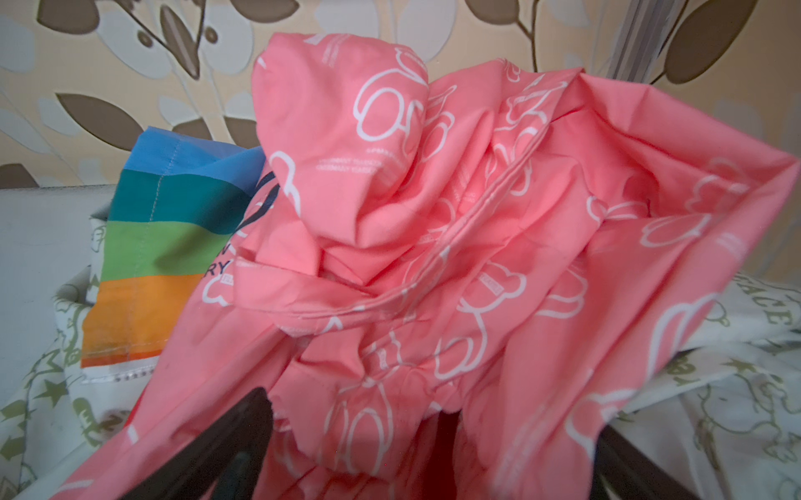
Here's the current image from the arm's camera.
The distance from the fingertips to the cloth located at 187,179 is one hundred ninety-three millimetres.
